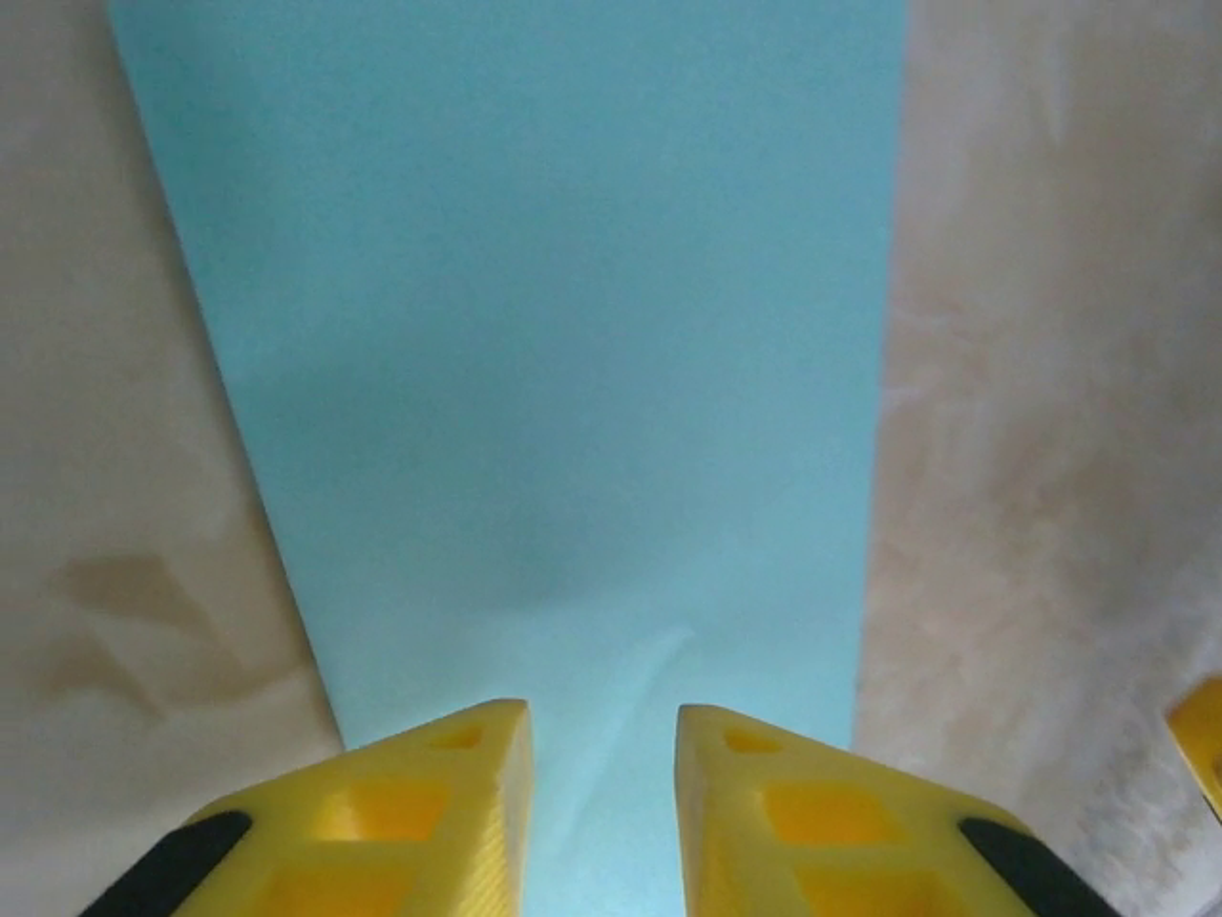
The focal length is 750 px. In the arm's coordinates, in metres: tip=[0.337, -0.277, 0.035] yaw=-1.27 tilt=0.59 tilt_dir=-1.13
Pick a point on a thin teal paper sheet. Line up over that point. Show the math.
Thin teal paper sheet: at (537, 262)
Where the gripper would land: (529, 659)
Gap right in the image ≈ 0.002 m
Gap up in the image ≈ 0.056 m
Image right, in the arm's axes = (cos(yaw), sin(yaw)) = (cos(-1.27), sin(-1.27)) = (0.296, -0.955)
Image up, in the arm's axes = (-sin(yaw), cos(yaw)) = (0.955, 0.296)
Move = gap right × image right + gap up × image up = 0.002 × (0.296, -0.955) + 0.056 × (0.955, 0.296) = (0.054, 0.015) m
Target = tip + move = (0.337, -0.277) + (0.054, 0.015) = (0.391, -0.262) m
Length of the move = √(0.054² + 0.015²) = 0.056 m
Lined up before the move (within 0.02 m)? 0.056 ≥ 0.02, so no
